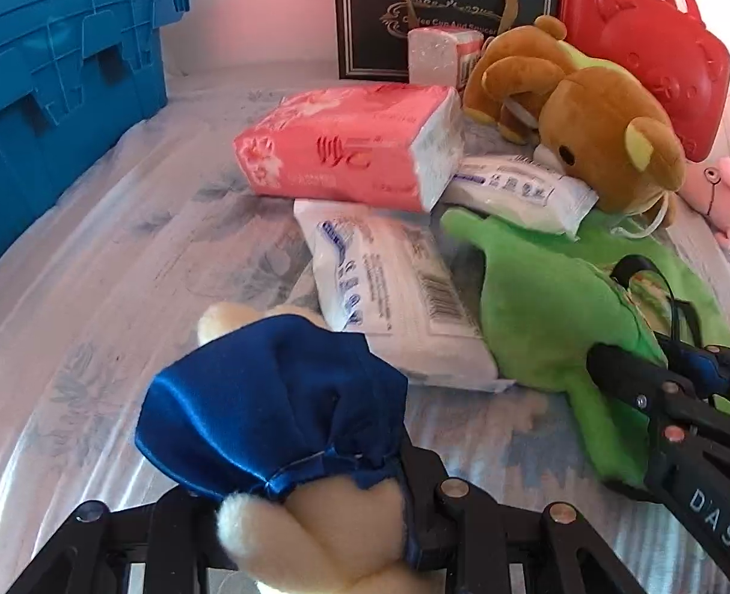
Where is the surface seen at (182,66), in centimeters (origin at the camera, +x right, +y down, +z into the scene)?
(-30.6, -41.8, 50.5)

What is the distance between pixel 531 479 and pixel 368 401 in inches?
3.00

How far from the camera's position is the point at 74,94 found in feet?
0.653

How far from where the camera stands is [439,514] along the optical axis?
70mm

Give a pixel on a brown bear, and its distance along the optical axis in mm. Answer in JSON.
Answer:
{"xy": [595, 127], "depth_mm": 172}

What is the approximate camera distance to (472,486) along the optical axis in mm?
76

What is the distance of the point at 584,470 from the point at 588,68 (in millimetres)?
233

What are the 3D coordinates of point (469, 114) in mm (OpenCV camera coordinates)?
(86, -145, 261)

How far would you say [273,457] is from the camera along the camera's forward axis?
0.067m

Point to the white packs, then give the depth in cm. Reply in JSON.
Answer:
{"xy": [385, 284], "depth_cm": 14.1}

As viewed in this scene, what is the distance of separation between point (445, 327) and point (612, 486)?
95 mm

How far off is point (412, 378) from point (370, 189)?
0.099 metres

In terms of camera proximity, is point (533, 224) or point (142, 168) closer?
point (533, 224)

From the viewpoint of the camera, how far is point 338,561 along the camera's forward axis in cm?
6.1

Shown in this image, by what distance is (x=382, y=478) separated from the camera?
0.077 metres

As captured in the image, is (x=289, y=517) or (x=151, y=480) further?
(x=151, y=480)

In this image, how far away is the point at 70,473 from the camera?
99 mm

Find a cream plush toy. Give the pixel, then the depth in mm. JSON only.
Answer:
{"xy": [361, 573], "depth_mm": 60}

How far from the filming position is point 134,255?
18.4 cm

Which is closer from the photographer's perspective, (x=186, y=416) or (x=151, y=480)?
(x=186, y=416)
